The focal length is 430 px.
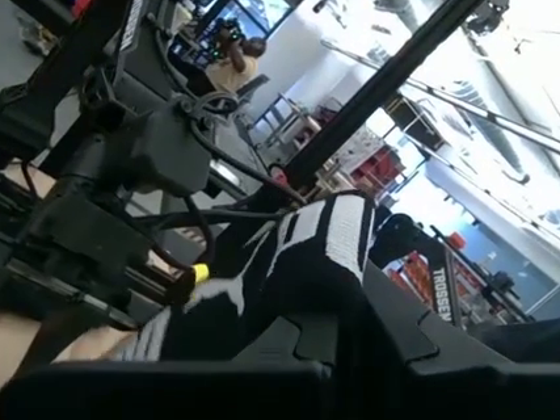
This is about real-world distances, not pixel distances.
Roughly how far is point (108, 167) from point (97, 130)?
0.158 ft

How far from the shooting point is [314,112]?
484.1 cm

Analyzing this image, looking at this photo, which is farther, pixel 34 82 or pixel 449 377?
pixel 34 82

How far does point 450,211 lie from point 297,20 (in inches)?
107.86

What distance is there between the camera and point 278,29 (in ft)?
15.49

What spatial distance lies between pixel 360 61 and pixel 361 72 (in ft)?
0.42

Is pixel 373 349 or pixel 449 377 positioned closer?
pixel 449 377

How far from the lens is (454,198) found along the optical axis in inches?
184.02

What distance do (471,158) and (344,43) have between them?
1892 mm

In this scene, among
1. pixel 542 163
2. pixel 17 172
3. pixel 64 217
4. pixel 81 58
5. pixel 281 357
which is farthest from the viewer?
pixel 542 163

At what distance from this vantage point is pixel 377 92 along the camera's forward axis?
2.101ft

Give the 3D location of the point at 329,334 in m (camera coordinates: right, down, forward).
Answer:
(0.008, 0.019, 0.067)

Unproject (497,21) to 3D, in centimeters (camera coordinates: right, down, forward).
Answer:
(185.7, -160.5, 349.0)

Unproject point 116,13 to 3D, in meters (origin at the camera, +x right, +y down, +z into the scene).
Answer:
(-0.208, -0.250, 0.550)

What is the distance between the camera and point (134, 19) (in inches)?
17.20

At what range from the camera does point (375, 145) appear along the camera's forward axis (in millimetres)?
5031

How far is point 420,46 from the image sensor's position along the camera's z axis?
0.61 metres

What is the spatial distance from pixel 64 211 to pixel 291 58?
4788 mm

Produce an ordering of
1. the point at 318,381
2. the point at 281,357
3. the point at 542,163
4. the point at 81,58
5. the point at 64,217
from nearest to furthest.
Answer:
the point at 318,381 < the point at 281,357 < the point at 64,217 < the point at 81,58 < the point at 542,163

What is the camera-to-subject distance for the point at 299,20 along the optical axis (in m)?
4.68

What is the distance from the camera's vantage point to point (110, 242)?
30.3 cm

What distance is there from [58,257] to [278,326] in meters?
0.29

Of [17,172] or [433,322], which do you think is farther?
[17,172]
